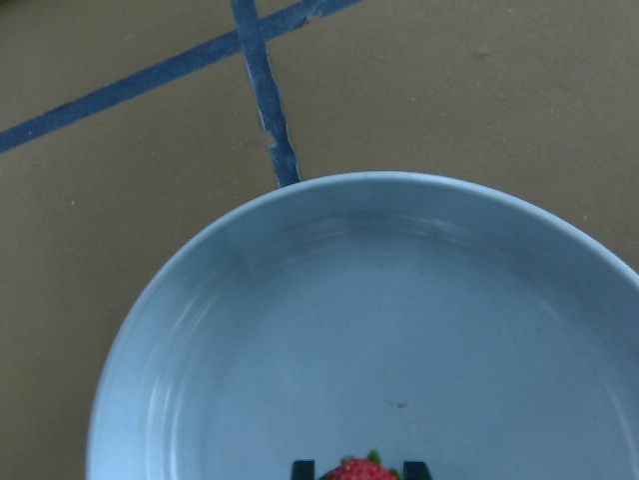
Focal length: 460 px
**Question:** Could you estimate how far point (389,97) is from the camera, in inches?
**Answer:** 6.7

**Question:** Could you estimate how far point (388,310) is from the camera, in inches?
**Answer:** 6.4

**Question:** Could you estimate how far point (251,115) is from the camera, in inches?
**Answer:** 7.2

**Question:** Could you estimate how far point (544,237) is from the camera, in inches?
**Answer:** 5.3

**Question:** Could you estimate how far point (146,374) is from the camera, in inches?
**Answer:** 6.7

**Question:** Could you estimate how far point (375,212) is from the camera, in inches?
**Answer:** 6.0

